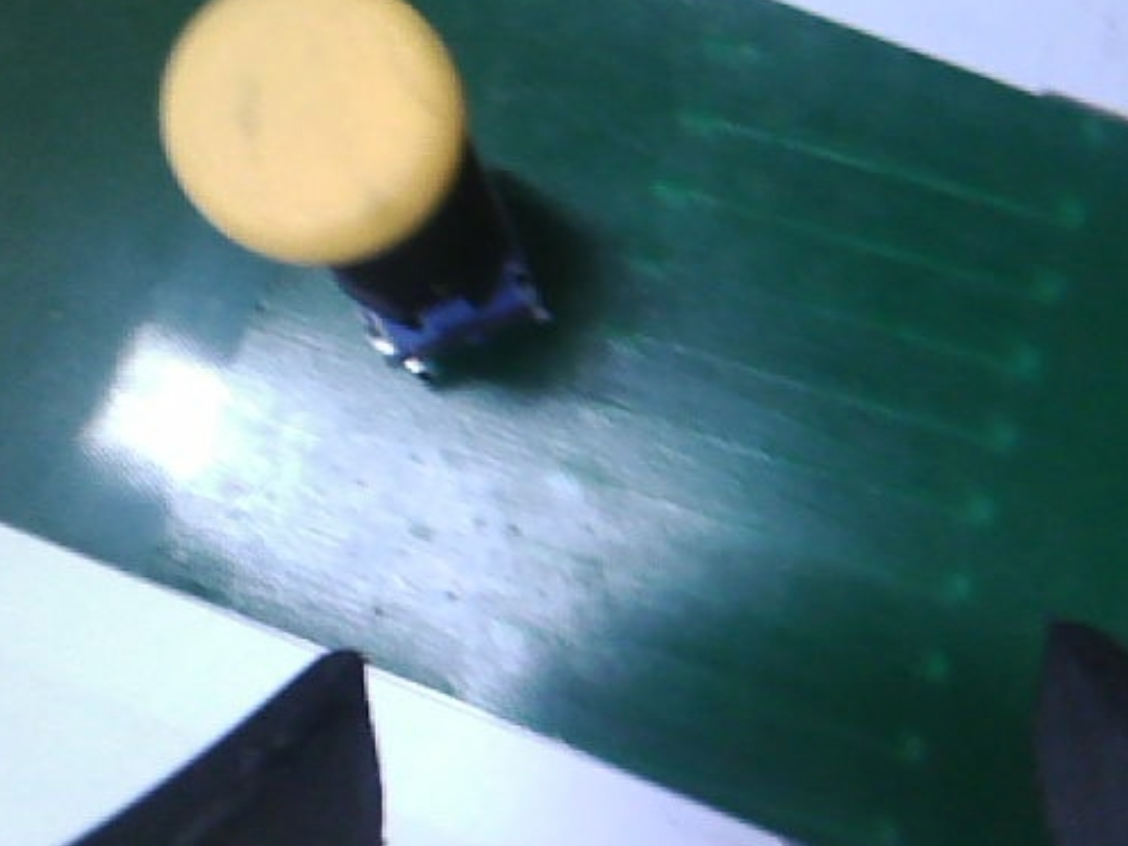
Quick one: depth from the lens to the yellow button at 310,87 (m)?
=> 0.134
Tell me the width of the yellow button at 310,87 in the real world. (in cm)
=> 3.5
